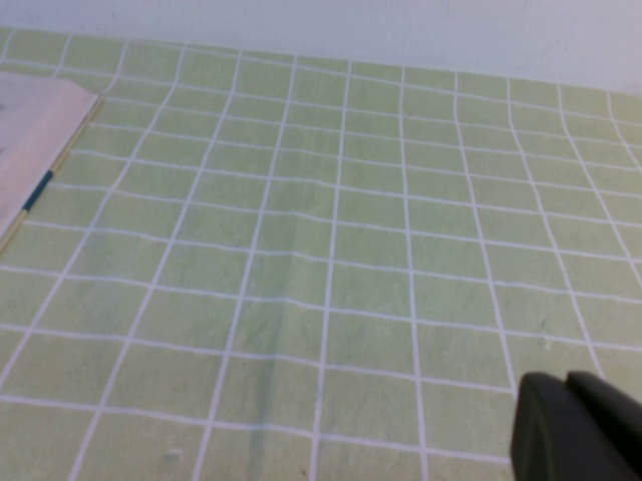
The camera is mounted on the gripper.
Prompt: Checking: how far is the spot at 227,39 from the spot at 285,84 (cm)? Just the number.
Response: 7.6

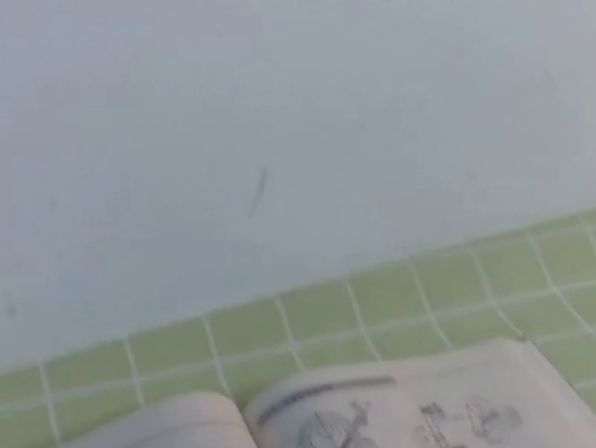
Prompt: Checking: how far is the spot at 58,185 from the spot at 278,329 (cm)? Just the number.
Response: 17.7

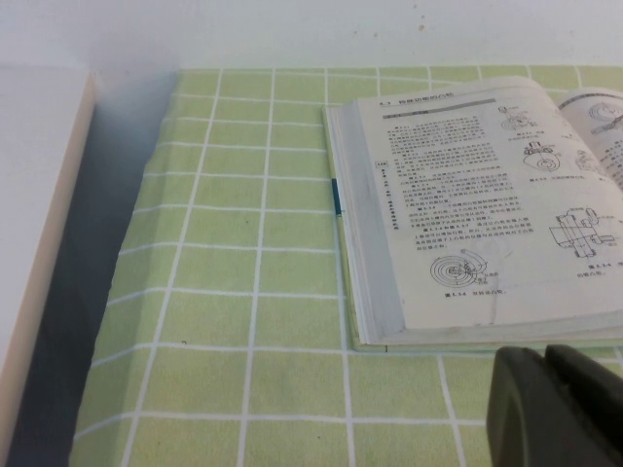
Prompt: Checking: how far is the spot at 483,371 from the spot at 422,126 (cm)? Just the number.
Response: 23.0

